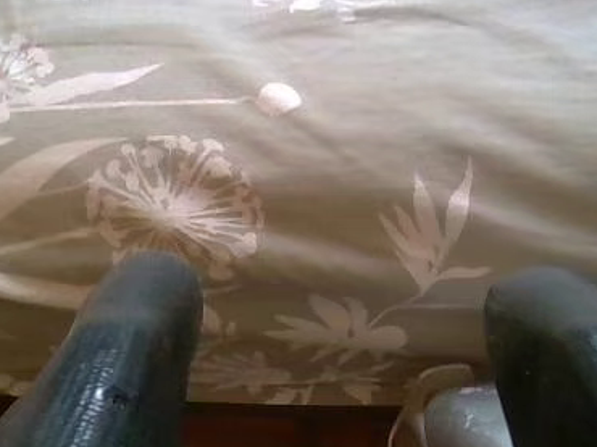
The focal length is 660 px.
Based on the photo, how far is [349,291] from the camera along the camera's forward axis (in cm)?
33.6

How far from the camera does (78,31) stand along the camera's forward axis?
14.11 inches

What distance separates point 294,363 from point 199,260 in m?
0.110

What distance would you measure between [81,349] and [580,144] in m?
0.295

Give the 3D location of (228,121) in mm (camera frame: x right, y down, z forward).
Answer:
(-36, -51, 329)

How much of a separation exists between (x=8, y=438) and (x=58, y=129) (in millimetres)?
299

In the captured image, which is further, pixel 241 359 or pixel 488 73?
pixel 241 359

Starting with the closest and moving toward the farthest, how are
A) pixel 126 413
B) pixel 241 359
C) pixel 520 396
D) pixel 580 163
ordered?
pixel 126 413, pixel 520 396, pixel 580 163, pixel 241 359

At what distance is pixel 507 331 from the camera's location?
3.65 inches

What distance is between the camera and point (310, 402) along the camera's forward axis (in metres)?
0.458

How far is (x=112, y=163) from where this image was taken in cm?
32.7

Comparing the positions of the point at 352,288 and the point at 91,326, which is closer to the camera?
the point at 91,326

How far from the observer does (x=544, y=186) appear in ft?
1.020

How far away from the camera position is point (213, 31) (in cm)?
35.3

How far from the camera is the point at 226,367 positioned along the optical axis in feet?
1.359

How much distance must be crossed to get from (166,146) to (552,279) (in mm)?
262

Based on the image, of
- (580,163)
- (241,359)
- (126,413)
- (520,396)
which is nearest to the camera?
(126,413)

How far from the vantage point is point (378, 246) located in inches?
12.68

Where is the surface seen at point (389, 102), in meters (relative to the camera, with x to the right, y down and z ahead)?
(0.045, -0.060, 0.327)

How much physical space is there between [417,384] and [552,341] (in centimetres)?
33.0

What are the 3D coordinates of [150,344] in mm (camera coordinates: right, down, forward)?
(-17, 13, 71)

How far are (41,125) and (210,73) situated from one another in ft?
0.299

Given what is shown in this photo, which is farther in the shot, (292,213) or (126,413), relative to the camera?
(292,213)
